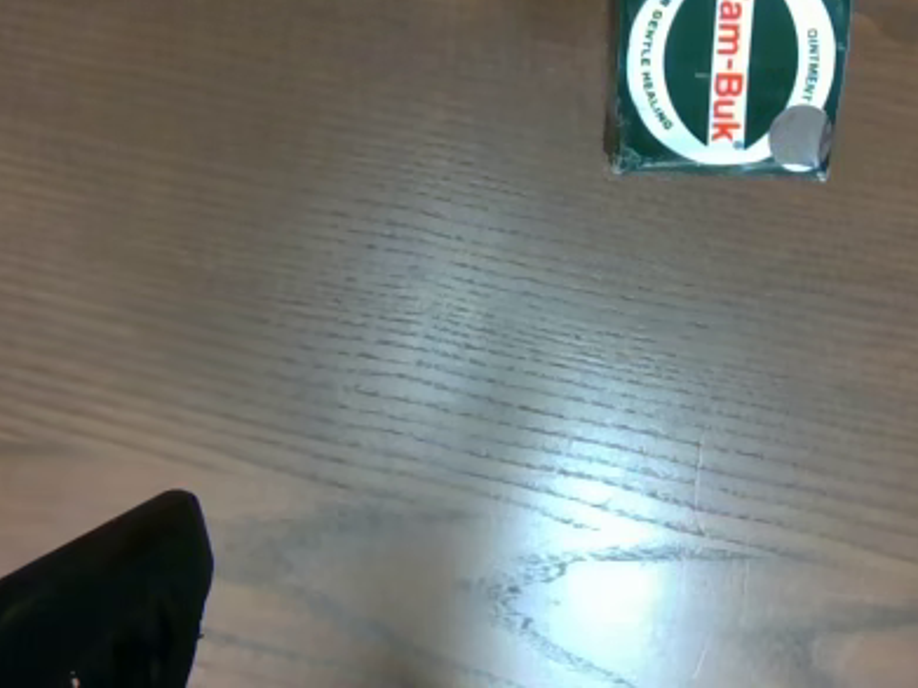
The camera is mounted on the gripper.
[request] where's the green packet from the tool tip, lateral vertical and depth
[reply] Right: 4 centimetres, up: 4 centimetres and forward: 13 centimetres.
